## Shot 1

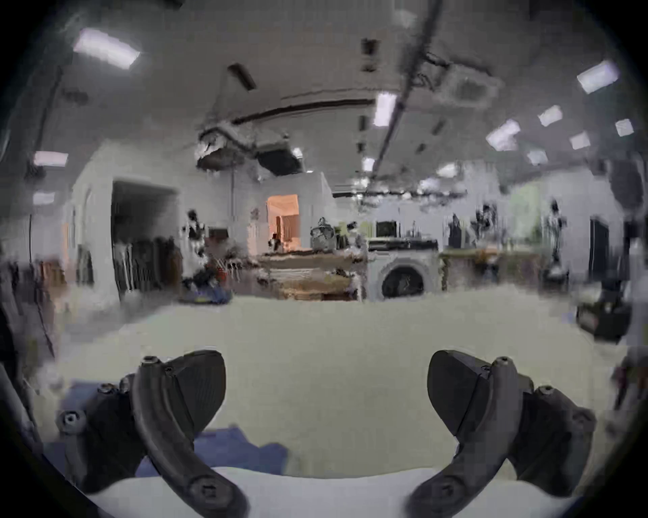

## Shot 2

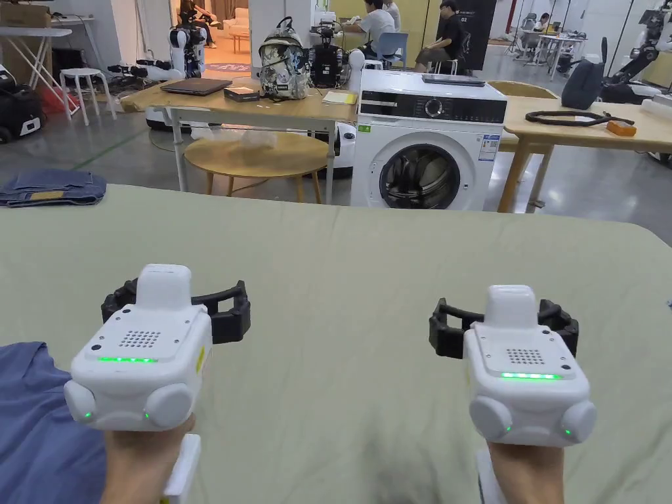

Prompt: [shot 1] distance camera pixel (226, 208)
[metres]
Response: 5.81

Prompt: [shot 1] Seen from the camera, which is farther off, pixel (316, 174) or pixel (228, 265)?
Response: pixel (316, 174)

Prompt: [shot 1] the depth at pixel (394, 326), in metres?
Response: 0.64

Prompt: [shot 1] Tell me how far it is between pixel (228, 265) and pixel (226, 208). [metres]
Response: 2.68

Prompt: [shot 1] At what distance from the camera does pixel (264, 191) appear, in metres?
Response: 6.42

